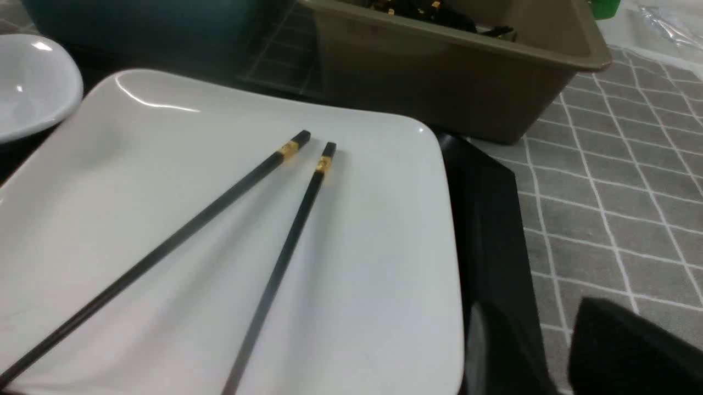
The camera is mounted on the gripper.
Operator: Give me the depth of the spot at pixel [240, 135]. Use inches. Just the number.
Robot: 13.3
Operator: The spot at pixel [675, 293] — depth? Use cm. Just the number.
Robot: 30.5
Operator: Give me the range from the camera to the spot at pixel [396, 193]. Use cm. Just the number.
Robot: 31.7
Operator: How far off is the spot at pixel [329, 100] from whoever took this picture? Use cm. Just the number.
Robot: 40.4
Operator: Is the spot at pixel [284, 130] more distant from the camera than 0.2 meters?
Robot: Yes.
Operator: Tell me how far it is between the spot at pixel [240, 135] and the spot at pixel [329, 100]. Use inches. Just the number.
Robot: 3.8
